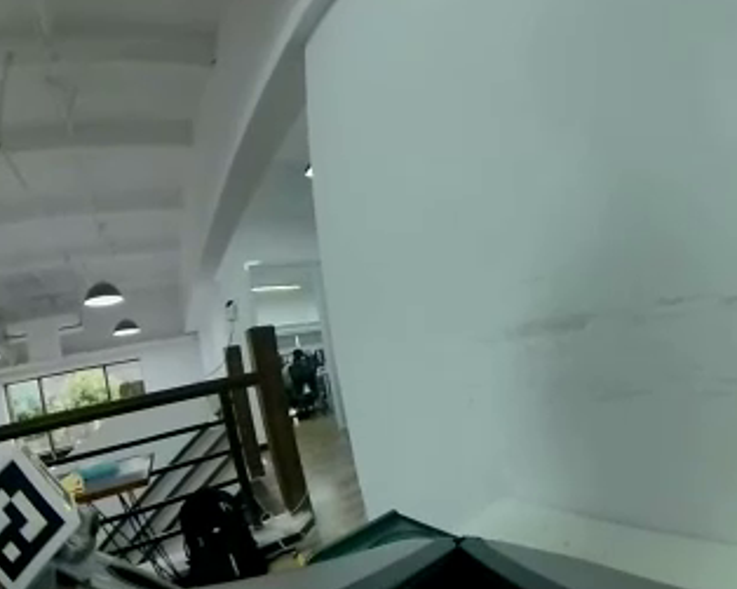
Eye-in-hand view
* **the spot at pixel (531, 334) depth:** 46.8 cm.
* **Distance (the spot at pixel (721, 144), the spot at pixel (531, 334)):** 34.0 cm.
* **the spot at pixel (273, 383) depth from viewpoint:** 197.0 cm.
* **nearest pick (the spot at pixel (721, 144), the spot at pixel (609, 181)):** The spot at pixel (721, 144).
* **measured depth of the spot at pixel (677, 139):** 29.1 cm.
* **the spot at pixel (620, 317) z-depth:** 35.3 cm.
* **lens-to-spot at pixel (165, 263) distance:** 501.4 cm.
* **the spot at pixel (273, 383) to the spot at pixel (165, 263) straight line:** 395.3 cm.
